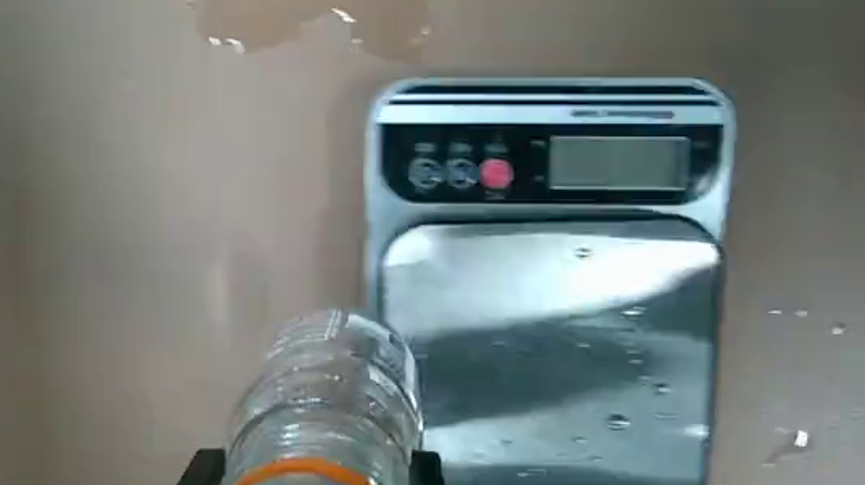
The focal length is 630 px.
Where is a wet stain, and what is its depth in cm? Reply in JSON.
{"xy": [259, 8], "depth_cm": 26.9}
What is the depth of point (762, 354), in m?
0.282
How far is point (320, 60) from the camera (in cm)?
27.1
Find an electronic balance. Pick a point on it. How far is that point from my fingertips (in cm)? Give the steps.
Where the fingertips would meet: at (320, 480), depth ≈ 15.6 cm
Electronic balance: at (549, 212), depth ≈ 25.9 cm
Ahead = object depth - fingertip depth = 25.9 - 15.6 = 10.3 cm
Right of the fingertips ≈ 8.9 cm
Down from the fingertips ≈ -7.8 cm
Distance = √(ahead² + right² + down²) = √(10.3² + 8.9² + (-7.8)²) = 15.7 cm
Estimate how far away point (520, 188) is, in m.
0.257
